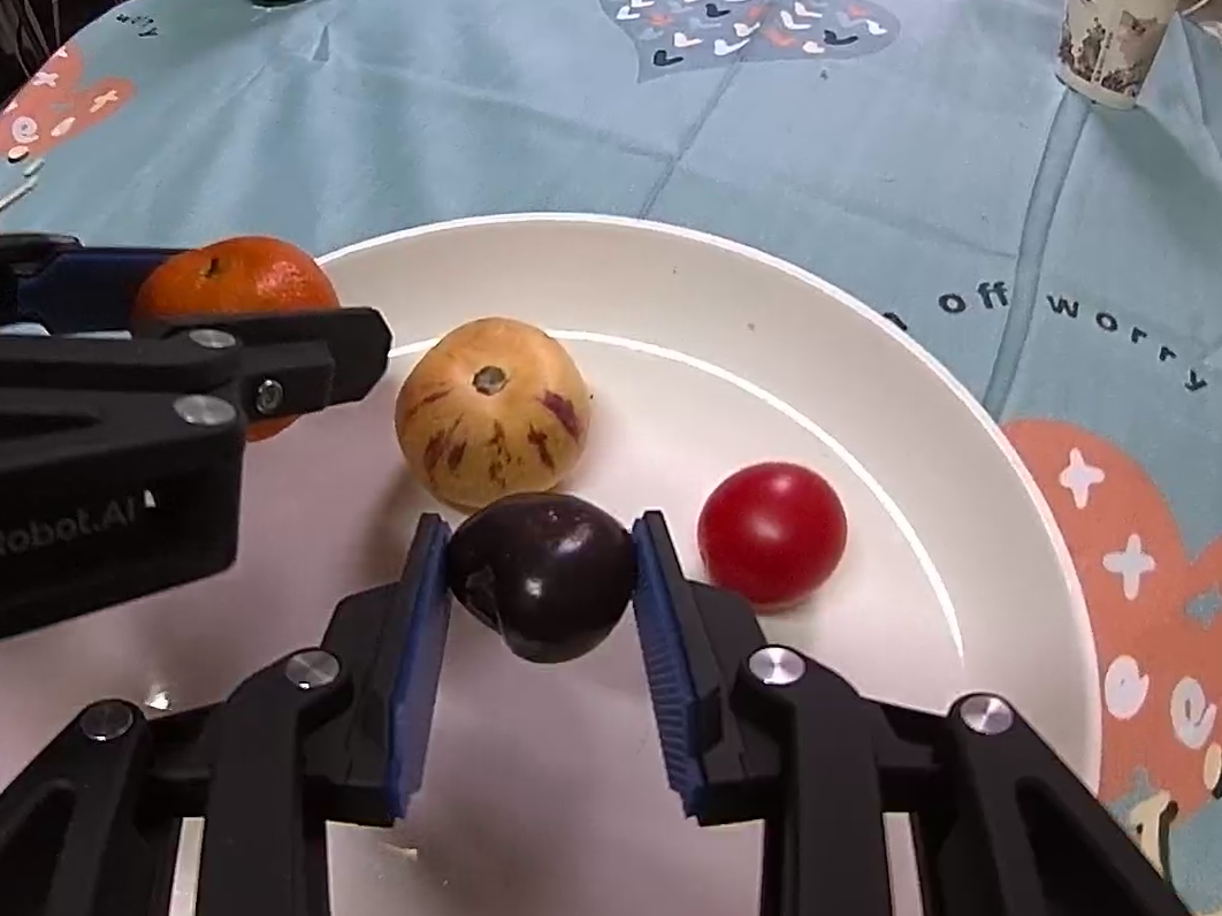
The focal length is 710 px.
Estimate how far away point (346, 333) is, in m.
0.126
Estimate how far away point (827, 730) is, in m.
0.061
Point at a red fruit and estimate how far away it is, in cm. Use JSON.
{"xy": [770, 531], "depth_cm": 13.8}
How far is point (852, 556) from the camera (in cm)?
15.2
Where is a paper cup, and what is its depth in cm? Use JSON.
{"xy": [1121, 53], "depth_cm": 24.8}
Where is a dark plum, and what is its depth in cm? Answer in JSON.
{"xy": [545, 567], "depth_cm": 10.3}
